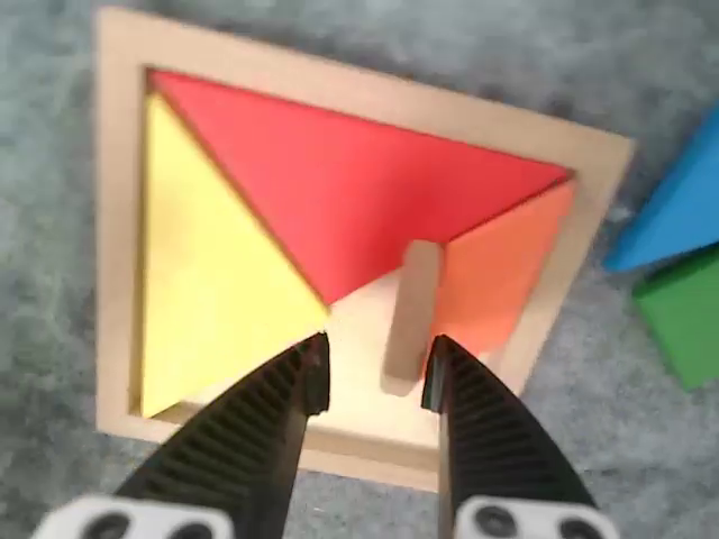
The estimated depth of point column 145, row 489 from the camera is 0.078 metres.
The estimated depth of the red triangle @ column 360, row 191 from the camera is 0.127 metres.
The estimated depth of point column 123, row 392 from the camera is 0.155 metres.
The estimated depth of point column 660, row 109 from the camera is 0.120 metres.
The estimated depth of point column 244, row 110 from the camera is 0.120 metres.
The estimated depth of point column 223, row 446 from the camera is 0.088 metres.
